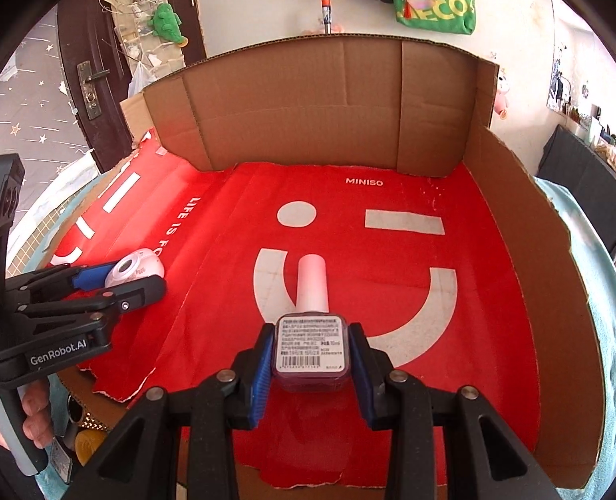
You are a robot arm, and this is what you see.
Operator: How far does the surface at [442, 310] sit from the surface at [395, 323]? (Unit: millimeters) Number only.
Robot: 33
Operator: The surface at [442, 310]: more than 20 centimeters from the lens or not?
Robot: No
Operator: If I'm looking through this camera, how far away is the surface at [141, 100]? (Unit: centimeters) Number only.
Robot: 20.3
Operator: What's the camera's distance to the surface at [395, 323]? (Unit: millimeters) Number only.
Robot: 130
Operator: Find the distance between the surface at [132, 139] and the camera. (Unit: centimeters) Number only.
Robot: 21.0
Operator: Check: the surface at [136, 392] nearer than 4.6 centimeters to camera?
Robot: No
